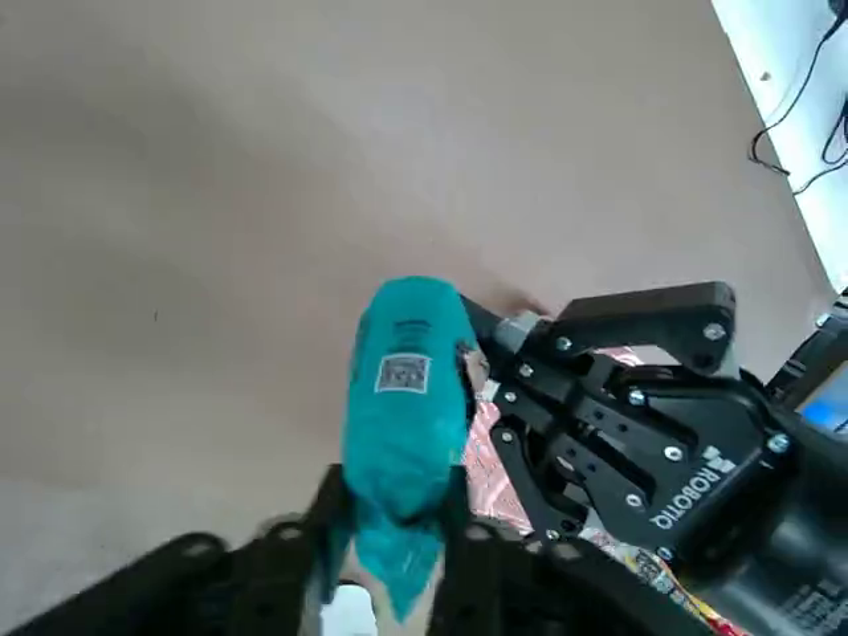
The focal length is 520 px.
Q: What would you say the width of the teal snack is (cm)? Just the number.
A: 3.3
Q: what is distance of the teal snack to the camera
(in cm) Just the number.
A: 13.4
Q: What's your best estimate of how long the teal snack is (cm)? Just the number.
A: 9.3
